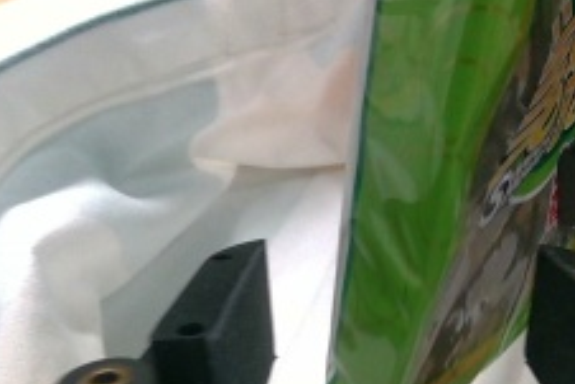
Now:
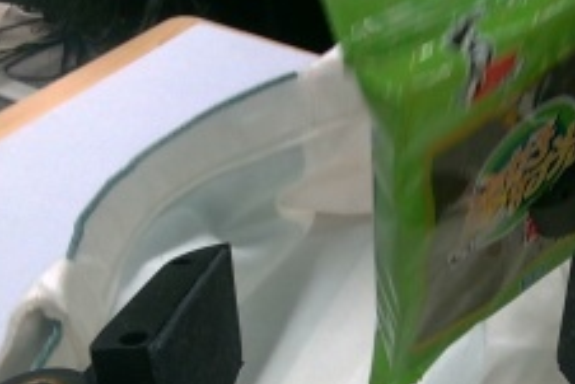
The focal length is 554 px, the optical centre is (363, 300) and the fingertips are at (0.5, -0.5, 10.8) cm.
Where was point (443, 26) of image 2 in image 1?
out of view
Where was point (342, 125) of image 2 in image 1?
[264, 58]
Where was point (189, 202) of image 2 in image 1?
[71, 139]
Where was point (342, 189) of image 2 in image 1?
[266, 138]
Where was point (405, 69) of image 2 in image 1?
out of view
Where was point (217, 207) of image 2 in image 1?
[110, 148]
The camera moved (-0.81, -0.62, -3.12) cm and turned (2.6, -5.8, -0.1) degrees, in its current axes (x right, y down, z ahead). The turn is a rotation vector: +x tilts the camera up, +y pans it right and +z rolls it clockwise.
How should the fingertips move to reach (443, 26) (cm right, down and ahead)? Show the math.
Match in image 1: out of view, so can't triangulate
Estimated depth ≈ 11.3 cm
Right of the camera = (x - centre x) * depth / focal length = (443 - 363) * 11.3 / 554 = 1.6 cm
Down from the camera = (y - centre y) * depth / focal length = (26 - 300) * 11.3 / 554 = -5.6 cm
Offset = (right, down, depth) - fingertips = (1.6, -5.6, 11.3) - (0.5, -0.5, 10.8) = (1.1, -5.1, 0.5) cm
Would the fingertips close on that exact spot? no
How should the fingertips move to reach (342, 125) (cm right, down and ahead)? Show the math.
Match in image 1: (264, 58)
Lens distortion: small
Corrected for the turn = (264, 58) rotated by (-2.6, 5.8, 0.1) degrees = (323, 90)
Shift in y = 90 - 125 = -35 px
Pixels from centre = 90 - 300 = -210 px
Depth = (focal length * move down - pixels from centre * move ahead) / shift = (554 * (-0.62) - (-210) * (-3.12)) / (-35) = (-343.48 - 655.2) / (-35) = -998.68 / (-35) = 28.5 cm
Right of the camera = (x - centre x) * depth / focal length = (342 - 363) * 28.5 / 554 = -1.1 cm
Down from the camera = (y - centre y) * depth / focal length = (125 - 300) * 28.5 / 554 = -9.0 cm
Offset = (right, down, depth) - fingertips = (-1.1, -9.0, 28.5) - (0.5, -0.5, 10.8) = (-1.6, -8.5, 17.7) cm
Would the fingertips close on that exact spot? no
